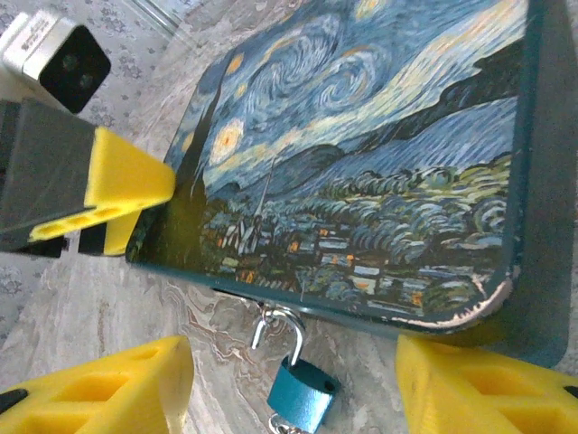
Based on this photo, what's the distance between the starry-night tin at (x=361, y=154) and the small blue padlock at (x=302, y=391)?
0.096 m
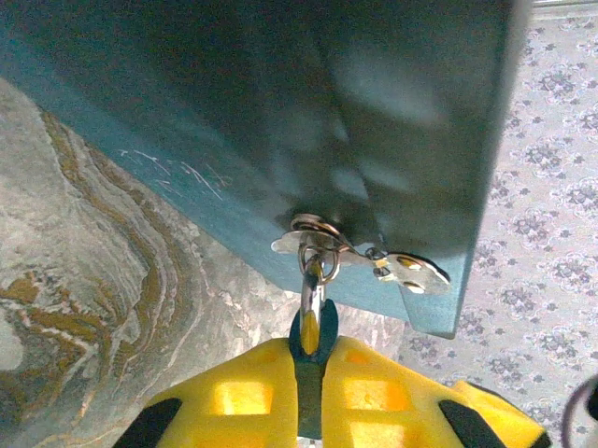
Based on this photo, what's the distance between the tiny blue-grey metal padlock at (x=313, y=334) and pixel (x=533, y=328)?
0.594 m
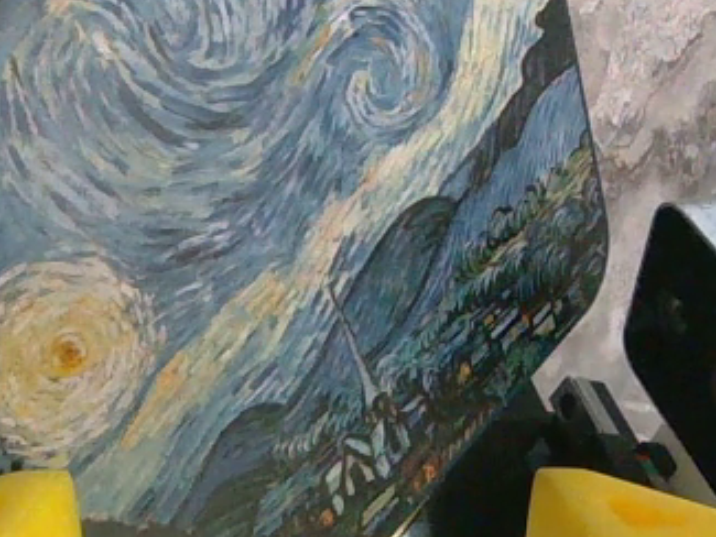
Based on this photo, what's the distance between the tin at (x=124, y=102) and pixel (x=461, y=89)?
0.057 m
